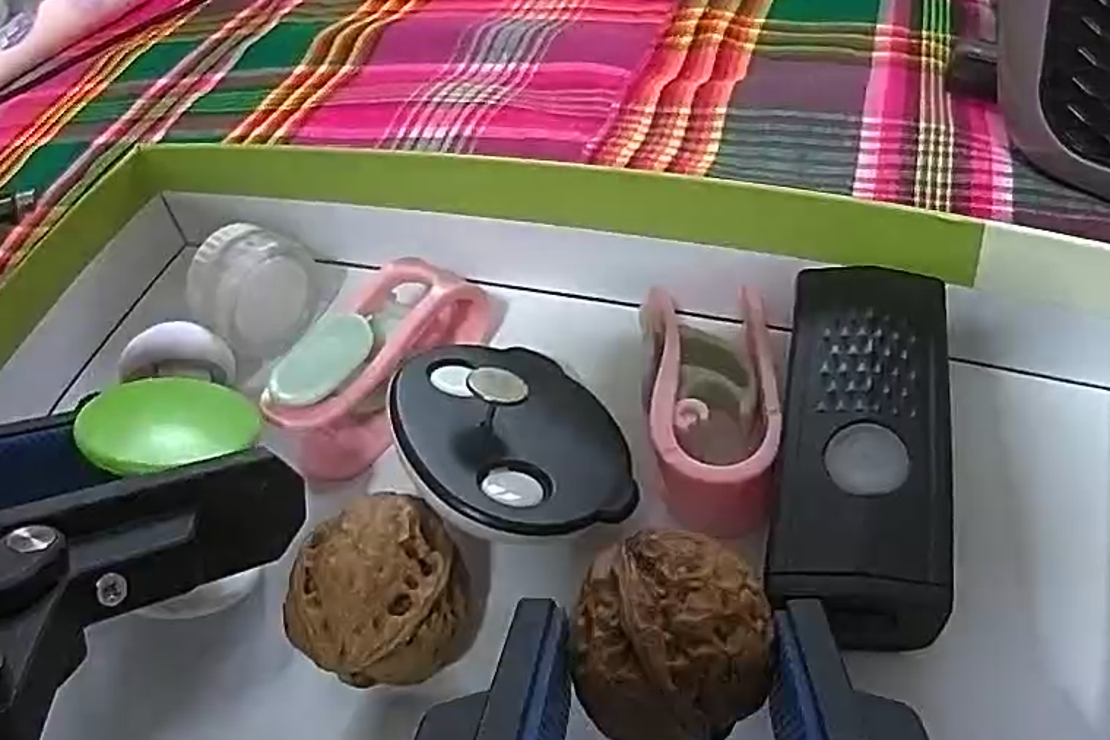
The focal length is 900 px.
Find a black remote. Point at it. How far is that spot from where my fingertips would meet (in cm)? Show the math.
Where the fingertips would meet: at (666, 650), depth ≈ 12.9 cm
Black remote: at (865, 453), depth ≈ 13.2 cm
Forward = object depth - fingertip depth = 13.2 - 12.9 = 0.3 cm
Right of the fingertips ≈ 3.0 cm
Down from the fingertips ≈ -2.9 cm
Straight-line distance = √(forward² + right² + down²) = √(0.3² + 3.0² + (-2.9)²) = 4.2 cm
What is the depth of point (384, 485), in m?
0.164
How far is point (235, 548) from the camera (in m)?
0.127
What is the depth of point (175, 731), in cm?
13.4
